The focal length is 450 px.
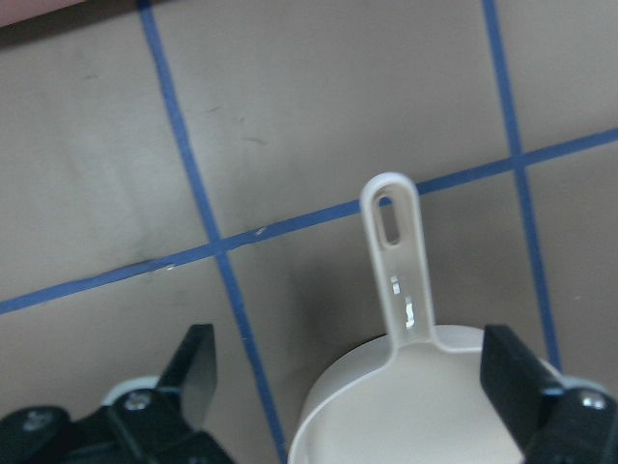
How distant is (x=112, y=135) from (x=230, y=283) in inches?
5.47

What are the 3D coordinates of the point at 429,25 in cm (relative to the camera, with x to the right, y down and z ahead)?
(8.3, -14.7, 31.9)

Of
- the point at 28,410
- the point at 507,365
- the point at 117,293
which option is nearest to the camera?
the point at 28,410

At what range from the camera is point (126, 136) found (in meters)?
0.327

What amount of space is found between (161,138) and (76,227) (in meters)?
0.094

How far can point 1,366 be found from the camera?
35.2 centimetres

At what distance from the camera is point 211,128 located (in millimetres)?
327

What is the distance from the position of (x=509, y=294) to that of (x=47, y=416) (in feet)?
1.077

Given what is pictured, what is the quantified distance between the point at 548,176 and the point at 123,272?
1.086ft

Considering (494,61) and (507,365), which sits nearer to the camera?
(507,365)

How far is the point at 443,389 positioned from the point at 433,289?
8.3 centimetres

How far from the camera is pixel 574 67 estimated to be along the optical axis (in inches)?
12.77

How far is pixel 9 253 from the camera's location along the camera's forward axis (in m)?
0.340

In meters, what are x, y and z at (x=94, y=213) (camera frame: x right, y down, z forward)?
(-0.165, -0.013, 0.335)

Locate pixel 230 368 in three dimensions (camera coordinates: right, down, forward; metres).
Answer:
(-0.066, 0.109, 0.354)

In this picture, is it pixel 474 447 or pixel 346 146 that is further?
pixel 474 447

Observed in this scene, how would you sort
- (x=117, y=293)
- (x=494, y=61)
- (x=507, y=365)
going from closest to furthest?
(x=507, y=365) → (x=494, y=61) → (x=117, y=293)

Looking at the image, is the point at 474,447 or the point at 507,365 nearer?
the point at 507,365

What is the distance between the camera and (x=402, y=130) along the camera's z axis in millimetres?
329

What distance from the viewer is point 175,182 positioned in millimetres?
332

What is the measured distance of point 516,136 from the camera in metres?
0.331

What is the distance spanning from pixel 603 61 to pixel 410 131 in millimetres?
149

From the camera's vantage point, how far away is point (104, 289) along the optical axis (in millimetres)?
344
